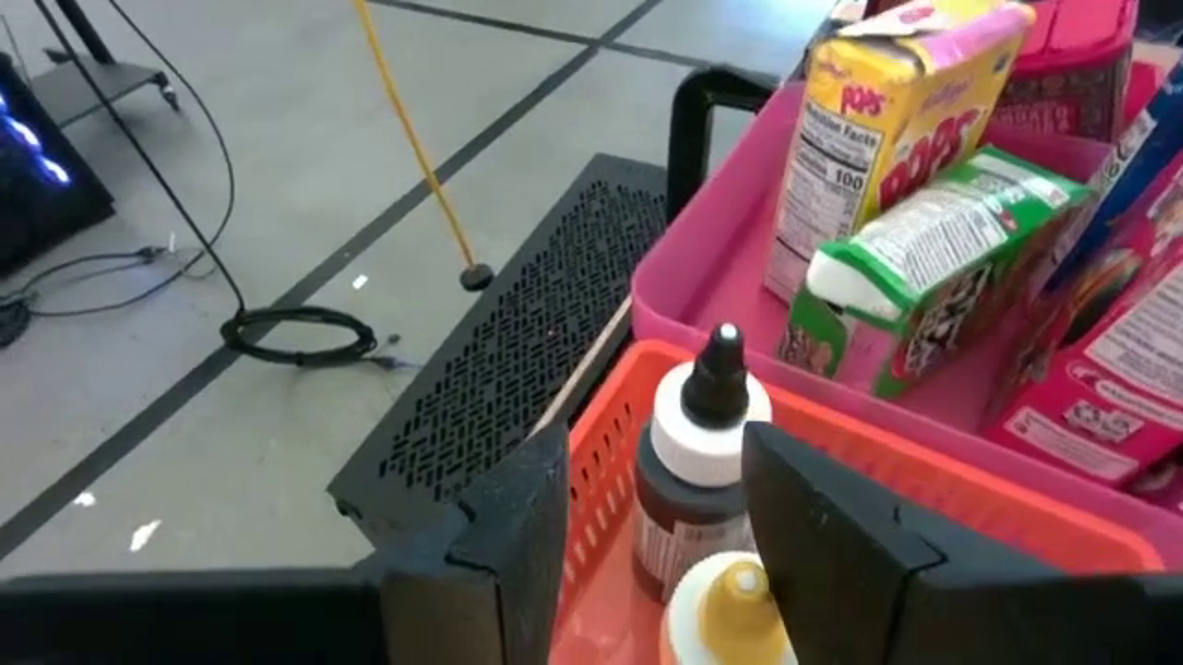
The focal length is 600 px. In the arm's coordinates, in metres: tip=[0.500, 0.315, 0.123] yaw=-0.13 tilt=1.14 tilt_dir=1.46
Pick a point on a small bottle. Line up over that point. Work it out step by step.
Small bottle: pixel (692, 510)
Going straight down, the gripper lands at: (646, 647)
Error right in the picture ≈ 0.010 m
Error up in the picture ≈ 0.004 m
Picture right, in the arm's axes = (cos(yaw), sin(yaw)) = (cos(-0.13), sin(-0.13)) = (0.992, -0.130)
Picture up, in the arm's axes = (-sin(yaw), cos(yaw)) = (0.130, 0.992)
Move = error right × picture right + error up × picture up = 0.010 × (0.992, -0.130) + 0.004 × (0.130, 0.992) = (0.010, 0.003) m
Target = tip + move = (0.500, 0.315) + (0.010, 0.003) = (0.510, 0.318) m
Distance to move = √(0.010² + 0.003²) = 0.010 m
Lined up already (within 0.02 m)? 0.010 < 0.02, so yes
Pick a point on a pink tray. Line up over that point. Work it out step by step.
Pink tray: pixel (695, 278)
Going straight down, the gripper lands at: (646, 647)
Error right in the picture ≈ 0.029 m
Error up in the picture ≈ 0.136 m
Picture right, in the arm's axes = (cos(yaw), sin(yaw)) = (cos(-0.13), sin(-0.13)) = (0.992, -0.130)
Picture up, in the arm's axes = (-sin(yaw), cos(yaw)) = (0.130, 0.992)
Move = error right × picture right + error up × picture up = 0.029 × (0.992, -0.130) + 0.136 × (0.130, 0.992) = (0.046, 0.131) m
Target = tip + move = (0.500, 0.315) + (0.046, 0.131) = (0.546, 0.446) m
Distance to move = √(0.046² + 0.131²) = 0.139 m
Lined up already (within 0.02 m)? 0.139 ≥ 0.02, so no
